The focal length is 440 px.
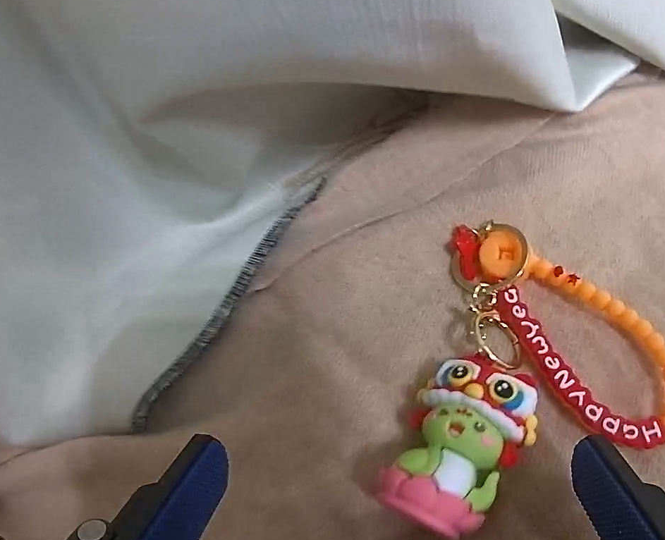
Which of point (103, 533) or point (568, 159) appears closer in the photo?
point (103, 533)

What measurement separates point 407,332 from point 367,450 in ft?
0.152

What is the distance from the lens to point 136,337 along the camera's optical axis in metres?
0.188

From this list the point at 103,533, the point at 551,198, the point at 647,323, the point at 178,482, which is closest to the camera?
the point at 103,533

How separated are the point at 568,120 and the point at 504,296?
11.0cm

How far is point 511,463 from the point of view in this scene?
114 millimetres

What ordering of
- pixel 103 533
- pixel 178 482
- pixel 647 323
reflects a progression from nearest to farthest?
pixel 103 533 → pixel 178 482 → pixel 647 323

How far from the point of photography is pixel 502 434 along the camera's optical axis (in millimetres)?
114

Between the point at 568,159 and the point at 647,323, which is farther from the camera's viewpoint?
the point at 568,159

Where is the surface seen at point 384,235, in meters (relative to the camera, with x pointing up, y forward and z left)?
(0.015, 0.185, -0.022)

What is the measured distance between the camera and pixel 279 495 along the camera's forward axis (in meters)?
0.139

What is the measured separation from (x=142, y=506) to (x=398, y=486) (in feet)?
0.223

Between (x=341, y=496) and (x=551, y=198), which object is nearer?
(x=341, y=496)

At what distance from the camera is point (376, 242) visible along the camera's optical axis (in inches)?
7.26

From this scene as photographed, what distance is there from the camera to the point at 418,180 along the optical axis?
7.42 inches

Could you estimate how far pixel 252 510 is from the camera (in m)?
0.138

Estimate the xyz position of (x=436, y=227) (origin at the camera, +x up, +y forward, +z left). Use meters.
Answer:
(0.018, 0.179, -0.043)

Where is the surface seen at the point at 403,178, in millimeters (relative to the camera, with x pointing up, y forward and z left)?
(41, 190, -31)

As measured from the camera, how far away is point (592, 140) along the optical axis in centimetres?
17.9

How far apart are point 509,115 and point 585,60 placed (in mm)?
67

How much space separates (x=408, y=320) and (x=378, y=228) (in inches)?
1.82

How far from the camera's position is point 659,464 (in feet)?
0.331

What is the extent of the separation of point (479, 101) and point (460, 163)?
36 millimetres
